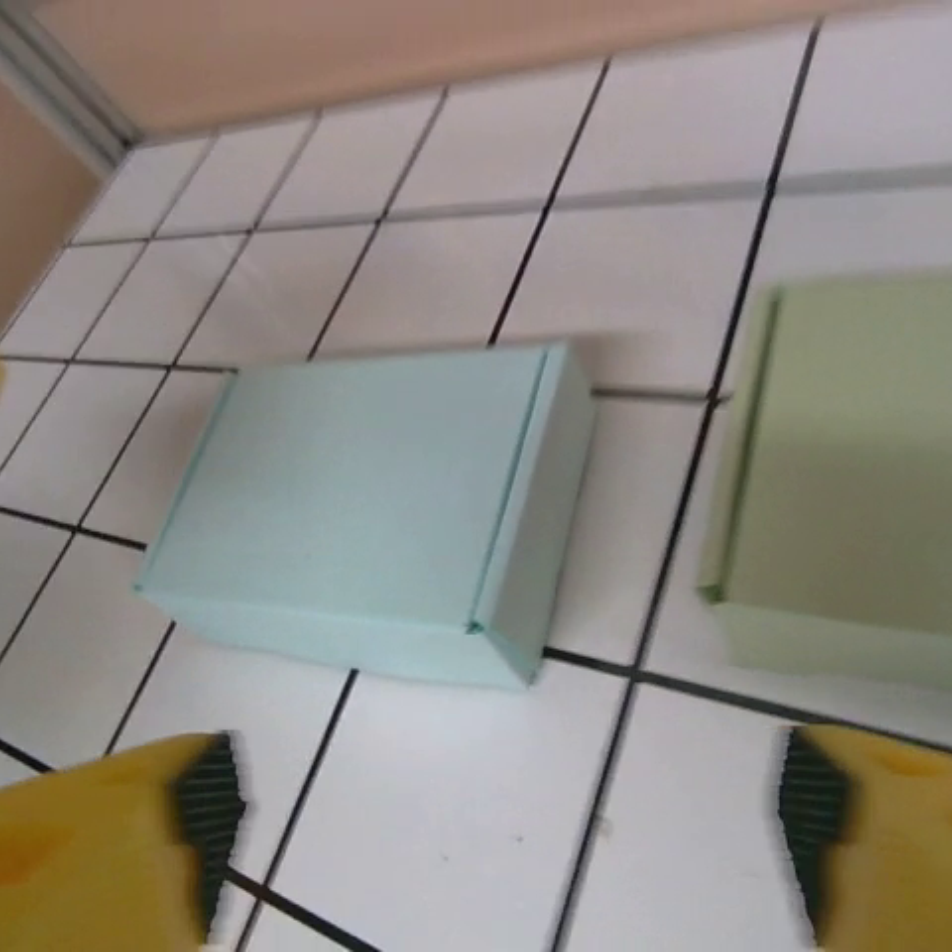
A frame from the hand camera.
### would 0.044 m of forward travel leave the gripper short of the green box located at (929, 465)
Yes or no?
yes

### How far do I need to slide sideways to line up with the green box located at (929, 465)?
Probably 4.1 in to the right.

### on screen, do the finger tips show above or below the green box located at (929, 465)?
The finger tips appear below the green box located at (929, 465) in the 2D image.

